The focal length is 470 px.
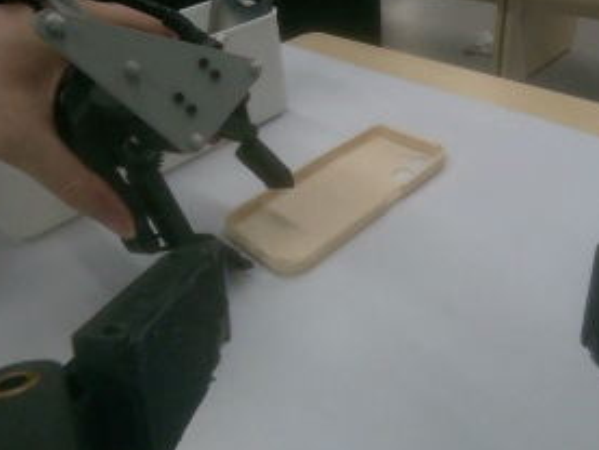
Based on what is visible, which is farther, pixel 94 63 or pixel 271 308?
pixel 271 308

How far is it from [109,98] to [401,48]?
2.293m

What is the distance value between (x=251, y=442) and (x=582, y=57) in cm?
227.7

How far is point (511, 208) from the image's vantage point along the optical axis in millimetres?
303

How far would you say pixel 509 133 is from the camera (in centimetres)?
37.4

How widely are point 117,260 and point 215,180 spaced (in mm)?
101

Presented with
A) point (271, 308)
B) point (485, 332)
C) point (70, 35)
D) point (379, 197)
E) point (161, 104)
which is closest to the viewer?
point (70, 35)

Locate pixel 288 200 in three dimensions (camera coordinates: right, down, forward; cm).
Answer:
(-0.7, -1.8, 35.7)

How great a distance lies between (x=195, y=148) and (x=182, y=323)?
0.453ft

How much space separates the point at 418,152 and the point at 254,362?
216mm

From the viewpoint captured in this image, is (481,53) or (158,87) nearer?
(158,87)

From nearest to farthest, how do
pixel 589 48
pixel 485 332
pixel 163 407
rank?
1. pixel 163 407
2. pixel 485 332
3. pixel 589 48

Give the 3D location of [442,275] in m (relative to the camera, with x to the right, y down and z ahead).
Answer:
(0.085, 0.030, 0.271)

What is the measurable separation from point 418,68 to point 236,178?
0.965ft

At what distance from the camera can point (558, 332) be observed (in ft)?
0.733

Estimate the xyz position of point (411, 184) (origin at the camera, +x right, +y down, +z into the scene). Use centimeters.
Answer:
(8.3, -2.9, 33.7)

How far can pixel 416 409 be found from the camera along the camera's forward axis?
21.2 cm

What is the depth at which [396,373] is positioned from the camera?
9.03 inches

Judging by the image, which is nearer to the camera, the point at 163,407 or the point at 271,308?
the point at 163,407

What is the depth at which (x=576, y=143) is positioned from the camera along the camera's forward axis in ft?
1.123

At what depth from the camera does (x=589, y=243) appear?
26.3 cm

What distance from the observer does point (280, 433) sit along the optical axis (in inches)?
8.64

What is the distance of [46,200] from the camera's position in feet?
1.205
